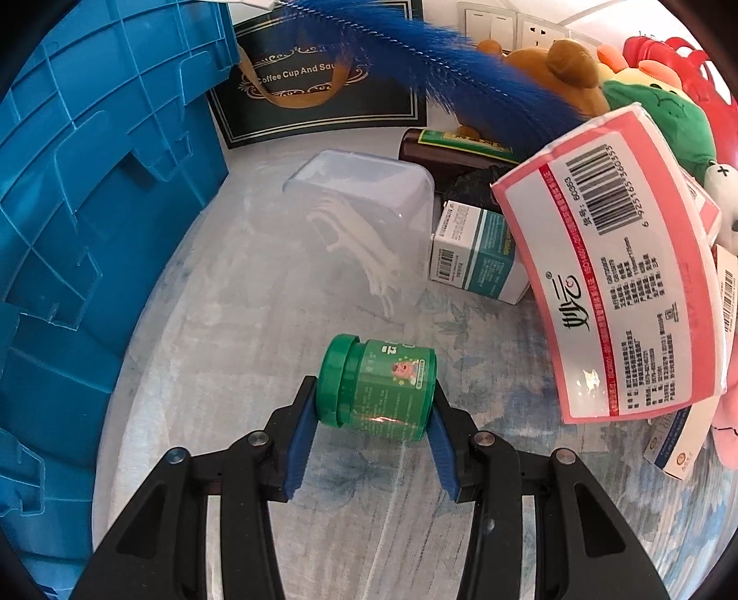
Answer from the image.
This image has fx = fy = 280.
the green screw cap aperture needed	0.040 m.
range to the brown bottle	0.167 m.
